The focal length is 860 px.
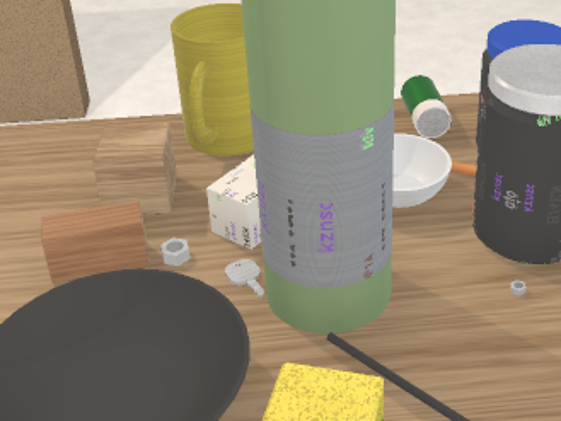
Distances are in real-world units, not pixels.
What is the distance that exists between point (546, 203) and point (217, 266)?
9.43 inches

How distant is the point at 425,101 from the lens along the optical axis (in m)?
0.76

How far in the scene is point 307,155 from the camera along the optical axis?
495 mm

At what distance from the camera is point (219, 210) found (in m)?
0.65

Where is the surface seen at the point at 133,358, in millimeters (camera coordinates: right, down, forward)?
(-94, 94, 564)

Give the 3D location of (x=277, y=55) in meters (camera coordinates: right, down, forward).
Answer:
(-0.002, -0.085, 0.464)

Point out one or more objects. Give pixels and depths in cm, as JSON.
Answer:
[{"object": "cube", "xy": [137, 166], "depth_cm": 66.9}, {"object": "block", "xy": [94, 241], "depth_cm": 62.1}]

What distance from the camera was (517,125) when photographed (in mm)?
555

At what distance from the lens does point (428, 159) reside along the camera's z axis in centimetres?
70.7

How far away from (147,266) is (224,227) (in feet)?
0.21

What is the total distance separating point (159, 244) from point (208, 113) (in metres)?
0.14

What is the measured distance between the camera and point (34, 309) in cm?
56.3

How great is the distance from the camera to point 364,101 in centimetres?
47.9

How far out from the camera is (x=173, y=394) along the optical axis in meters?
0.54
